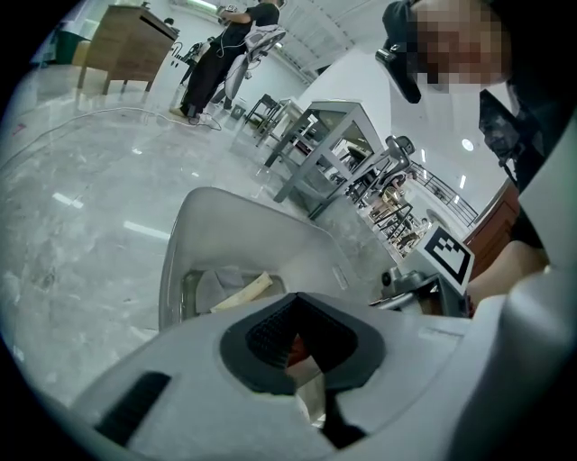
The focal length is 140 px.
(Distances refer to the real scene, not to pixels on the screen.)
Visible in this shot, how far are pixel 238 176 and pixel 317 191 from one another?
26.80 inches

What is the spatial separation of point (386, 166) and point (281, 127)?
1.735m

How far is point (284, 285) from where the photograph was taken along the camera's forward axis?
1.482ft

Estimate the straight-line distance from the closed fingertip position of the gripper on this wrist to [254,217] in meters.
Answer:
0.182

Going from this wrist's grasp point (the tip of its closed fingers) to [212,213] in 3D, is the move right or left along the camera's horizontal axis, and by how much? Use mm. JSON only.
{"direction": "left", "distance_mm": 144}

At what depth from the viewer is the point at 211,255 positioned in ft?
0.958

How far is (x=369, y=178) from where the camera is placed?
162.7 centimetres

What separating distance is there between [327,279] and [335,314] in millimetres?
321

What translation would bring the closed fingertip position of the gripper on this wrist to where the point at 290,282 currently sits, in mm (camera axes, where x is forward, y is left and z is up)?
(345, 13, -146)

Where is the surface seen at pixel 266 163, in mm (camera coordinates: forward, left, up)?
(1279, 259, 623)

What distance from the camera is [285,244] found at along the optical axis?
36.7 centimetres

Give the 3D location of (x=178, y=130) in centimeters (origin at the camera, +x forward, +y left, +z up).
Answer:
(65.3, 77.7, 65.7)

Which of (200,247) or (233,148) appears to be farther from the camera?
(233,148)

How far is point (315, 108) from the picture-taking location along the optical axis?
884mm

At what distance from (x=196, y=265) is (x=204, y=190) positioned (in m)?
0.223

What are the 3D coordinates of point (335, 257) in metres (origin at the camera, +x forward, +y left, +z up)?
(0.366, -0.122, -0.091)

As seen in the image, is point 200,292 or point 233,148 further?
point 233,148

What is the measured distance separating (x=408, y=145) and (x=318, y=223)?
5.460ft

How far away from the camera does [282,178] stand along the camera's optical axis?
132.9cm

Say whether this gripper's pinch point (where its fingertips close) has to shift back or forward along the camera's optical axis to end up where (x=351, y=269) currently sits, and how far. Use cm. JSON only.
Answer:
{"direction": "forward", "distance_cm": 21.9}

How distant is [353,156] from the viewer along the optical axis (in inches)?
55.54

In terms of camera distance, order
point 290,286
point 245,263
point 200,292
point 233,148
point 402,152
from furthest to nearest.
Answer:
point 402,152 → point 233,148 → point 290,286 → point 245,263 → point 200,292

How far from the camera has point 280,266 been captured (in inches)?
17.49

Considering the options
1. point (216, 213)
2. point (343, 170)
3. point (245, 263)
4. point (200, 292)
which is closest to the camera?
point (216, 213)

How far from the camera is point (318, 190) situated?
1.168 meters

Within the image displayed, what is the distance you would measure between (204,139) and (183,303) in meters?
1.086

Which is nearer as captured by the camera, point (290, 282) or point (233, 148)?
point (290, 282)
